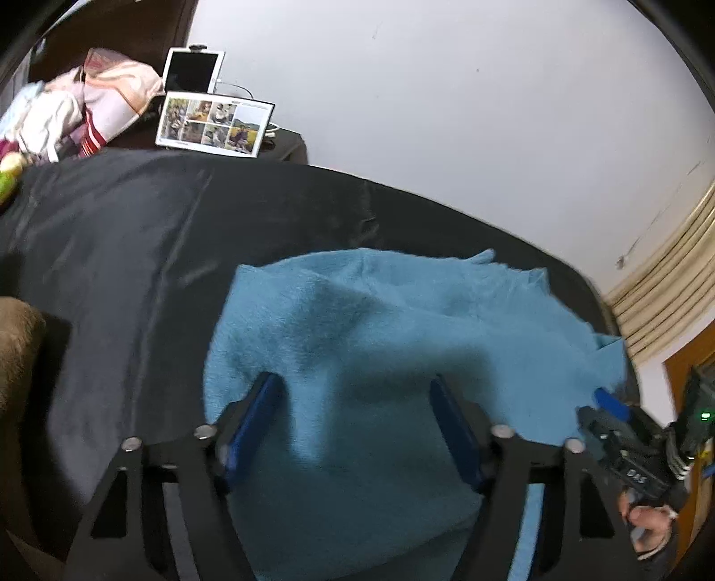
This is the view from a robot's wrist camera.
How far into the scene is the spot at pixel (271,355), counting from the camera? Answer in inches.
Around 4.4 in
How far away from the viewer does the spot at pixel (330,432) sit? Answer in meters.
Around 0.106 m
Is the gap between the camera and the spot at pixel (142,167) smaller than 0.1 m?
No
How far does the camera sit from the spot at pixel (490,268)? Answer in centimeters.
Around 21.4 cm
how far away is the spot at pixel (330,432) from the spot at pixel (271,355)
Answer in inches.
Around 1.6 in
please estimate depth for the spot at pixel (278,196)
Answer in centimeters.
Around 20.4 cm
